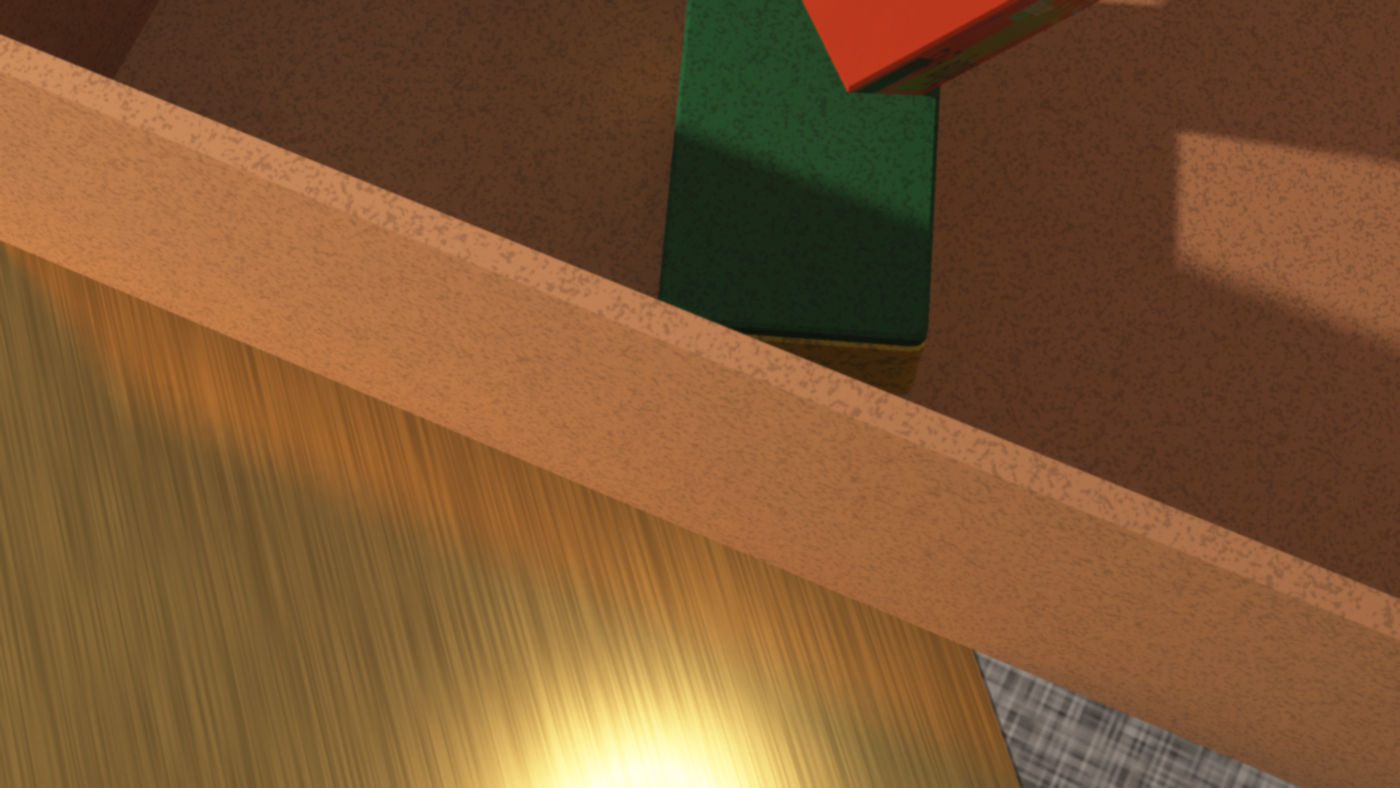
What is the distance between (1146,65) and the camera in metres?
0.466

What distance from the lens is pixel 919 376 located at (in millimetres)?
441

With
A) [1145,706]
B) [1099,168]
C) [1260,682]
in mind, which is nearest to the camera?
[1260,682]

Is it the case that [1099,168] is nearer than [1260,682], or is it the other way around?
[1260,682]

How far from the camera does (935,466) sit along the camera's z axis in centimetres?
32.0

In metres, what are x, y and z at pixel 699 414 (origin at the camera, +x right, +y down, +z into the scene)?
(0.000, 0.004, 0.349)

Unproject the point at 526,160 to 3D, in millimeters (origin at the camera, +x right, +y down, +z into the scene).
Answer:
(-41, -56, 460)

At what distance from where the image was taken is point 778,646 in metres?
0.424

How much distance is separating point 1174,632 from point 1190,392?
10.3cm

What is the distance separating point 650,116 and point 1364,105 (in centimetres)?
17.1

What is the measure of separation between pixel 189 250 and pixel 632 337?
11.8cm

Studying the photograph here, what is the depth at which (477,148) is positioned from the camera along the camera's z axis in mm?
461

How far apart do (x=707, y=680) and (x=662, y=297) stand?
8.5 centimetres

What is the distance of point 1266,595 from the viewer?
1.015ft

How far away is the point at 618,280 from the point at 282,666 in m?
0.116

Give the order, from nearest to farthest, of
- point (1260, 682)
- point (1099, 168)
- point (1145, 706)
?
point (1260, 682) → point (1145, 706) → point (1099, 168)

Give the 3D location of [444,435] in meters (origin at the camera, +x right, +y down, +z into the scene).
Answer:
(-0.059, 0.010, 0.441)

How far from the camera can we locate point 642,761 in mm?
417

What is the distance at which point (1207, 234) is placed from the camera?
0.451 meters

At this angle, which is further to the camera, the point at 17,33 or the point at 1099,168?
the point at 1099,168

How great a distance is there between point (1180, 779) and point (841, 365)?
0.378 ft

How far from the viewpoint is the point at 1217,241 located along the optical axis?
45.1cm
